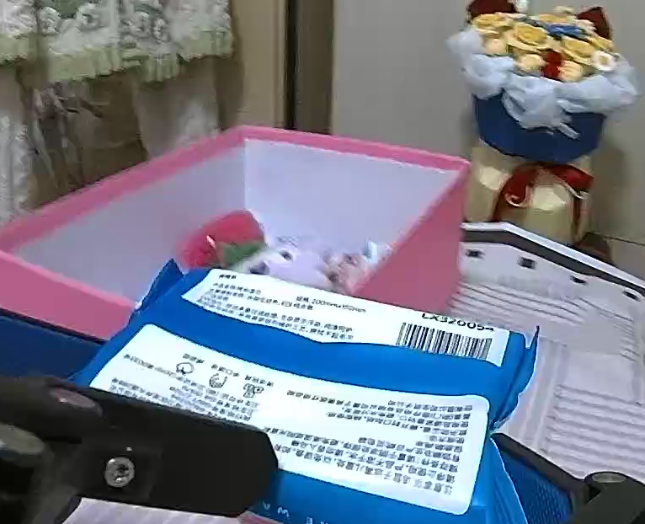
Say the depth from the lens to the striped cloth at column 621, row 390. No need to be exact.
40 centimetres
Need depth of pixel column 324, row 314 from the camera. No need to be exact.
17 centimetres
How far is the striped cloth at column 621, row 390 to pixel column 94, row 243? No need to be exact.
38 centimetres
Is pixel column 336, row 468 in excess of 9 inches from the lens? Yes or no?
no
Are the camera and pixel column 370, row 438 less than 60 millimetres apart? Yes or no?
no
